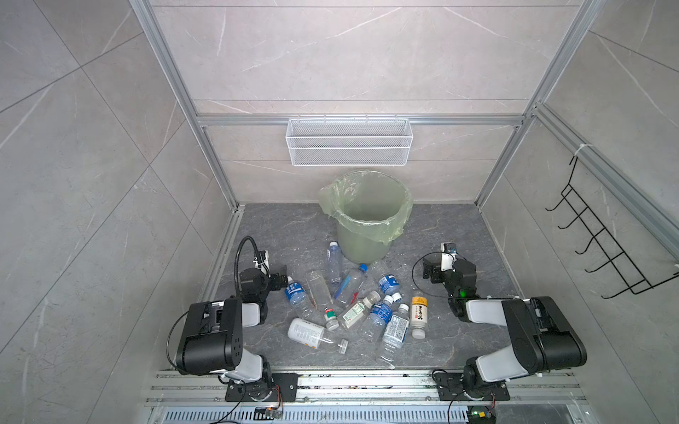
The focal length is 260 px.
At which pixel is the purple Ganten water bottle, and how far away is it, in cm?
(334, 257), 102.8 cm
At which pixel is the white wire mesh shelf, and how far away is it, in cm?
(347, 145), 95.3 cm
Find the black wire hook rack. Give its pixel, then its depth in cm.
(581, 211), 73.9 cm
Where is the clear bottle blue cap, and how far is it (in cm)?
(352, 281), 95.7 cm
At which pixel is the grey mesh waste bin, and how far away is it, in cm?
(360, 248), 87.2 cm
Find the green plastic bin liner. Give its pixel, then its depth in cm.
(374, 203), 104.5 cm
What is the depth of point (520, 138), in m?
0.974
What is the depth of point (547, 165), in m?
0.866
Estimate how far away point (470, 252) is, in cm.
106.5
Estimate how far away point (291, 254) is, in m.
1.052
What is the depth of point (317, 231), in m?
1.126
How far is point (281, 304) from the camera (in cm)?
91.9
